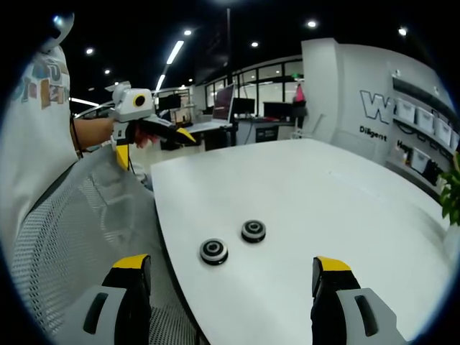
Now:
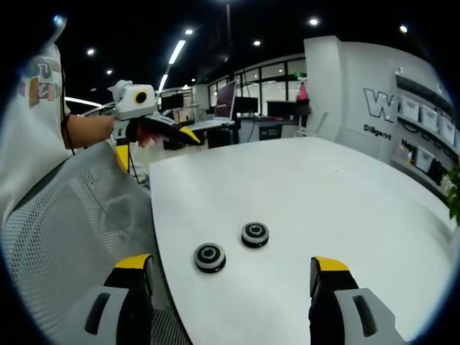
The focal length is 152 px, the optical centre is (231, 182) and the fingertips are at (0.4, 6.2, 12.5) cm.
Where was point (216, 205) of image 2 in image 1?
[217, 204]
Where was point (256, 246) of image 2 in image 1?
[254, 241]
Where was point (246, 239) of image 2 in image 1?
[245, 235]
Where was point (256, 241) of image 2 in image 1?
[255, 236]
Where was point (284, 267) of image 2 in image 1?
[281, 260]
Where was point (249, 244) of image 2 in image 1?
[248, 239]
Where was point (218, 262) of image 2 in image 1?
[221, 255]
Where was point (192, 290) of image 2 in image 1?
[200, 279]
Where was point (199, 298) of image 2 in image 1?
[206, 287]
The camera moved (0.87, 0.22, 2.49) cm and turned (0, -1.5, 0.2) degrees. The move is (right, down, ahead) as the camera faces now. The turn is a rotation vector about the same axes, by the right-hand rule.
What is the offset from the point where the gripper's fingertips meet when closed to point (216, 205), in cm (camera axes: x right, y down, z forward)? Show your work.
Same point in image 1: (217, 204)
Lens distortion: small
Corrected for the turn = (217, 204) rotated by (0, 1.5, -0.2) degrees = (221, 204)
Parallax in x = 221 - 216 = 5 px, too small to triangulate
Depth ≈ 31.1 cm
Right of the camera = (x - centre x) * depth / focal length = (216 - 231) * 31.1 / 152 = -3.1 cm
Down from the camera = (y - centre y) * depth / focal length = (205 - 182) * 31.1 / 152 = 4.7 cm
From the fingertips = (right, down, depth) - fingertips = (-3.1, 4.7, 31.1) - (0.4, 6.2, 12.5) = (-3.5, -1.5, 18.6) cm
Between the fingers? no
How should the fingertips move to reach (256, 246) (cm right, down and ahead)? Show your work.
Same point in image 1: (254, 241)
Lens distortion: small
Corrected for the turn = (254, 241) rotated by (0, 1.5, -0.2) degrees = (258, 241)
Parallax in y = 241 - 246 = -5 px, too small to triangulate
Depth ≈ 21.1 cm
Right of the camera ≈ 3.7 cm
Down from the camera ≈ 9.7 cm
From the fingertips = (right, down, depth) - fingertips = (3.7, 9.7, 21.1) - (0.4, 6.2, 12.5) = (3.3, 3.5, 8.6) cm
Between the fingers? no
